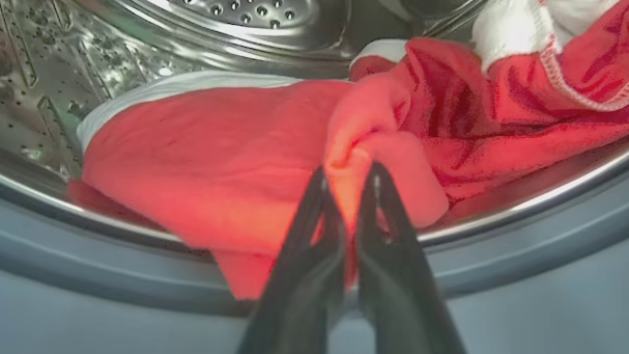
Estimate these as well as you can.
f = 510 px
Report the point-to-point distance between the spot at x=309, y=7 and the spot at x=581, y=317. Report lengths in millimetres. Reply in plain English.
=> The spot at x=309, y=7 and the spot at x=581, y=317 are 358 millimeters apart.
Can you tell how far the spot at x=534, y=250 is from the camera? Report lengths in millimetres. Reply in plain English.
=> The spot at x=534, y=250 appears at a camera distance of 185 millimeters.
Estimate the camera's range to the spot at x=563, y=245. Report lengths in millimetres. Reply in plain English.
=> The spot at x=563, y=245 sits 180 millimeters from the camera.
Based on this photo, what's the distance between the spot at x=502, y=317 and the spot at x=563, y=245? Report lengths in millimetres. Reply in plain English.
=> In the real scene, the spot at x=502, y=317 and the spot at x=563, y=245 are separated by 35 millimeters, point to point.
Is the distance from the camera to the spot at x=581, y=317 smaller than the distance from the camera to the spot at x=309, y=7? True or false?
=> true
